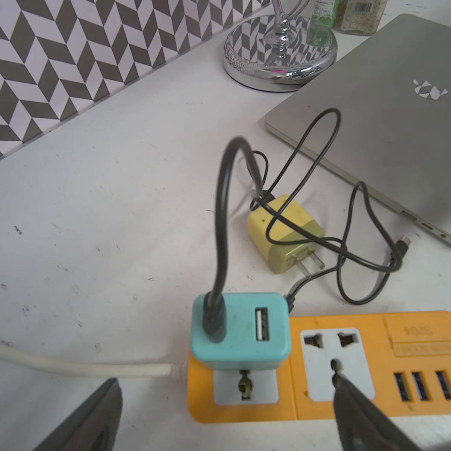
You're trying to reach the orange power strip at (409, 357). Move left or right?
Right for the orange power strip at (409, 357).
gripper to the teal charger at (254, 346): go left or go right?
Right, that's it.
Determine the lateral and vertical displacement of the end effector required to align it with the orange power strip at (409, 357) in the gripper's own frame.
It's 10.7cm right and 2.8cm down in the gripper's frame.
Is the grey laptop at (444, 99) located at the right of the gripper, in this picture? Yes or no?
yes
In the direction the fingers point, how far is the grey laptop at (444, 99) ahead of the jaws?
About 22.4cm, forward only.
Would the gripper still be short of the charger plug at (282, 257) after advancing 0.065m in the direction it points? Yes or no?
yes
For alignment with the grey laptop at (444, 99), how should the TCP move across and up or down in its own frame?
In the end effector's frame, pointing the fingers straight at the grey laptop at (444, 99) calls for a shift of 23.7cm right and 8.9cm up.
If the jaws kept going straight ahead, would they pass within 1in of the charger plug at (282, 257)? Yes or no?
no
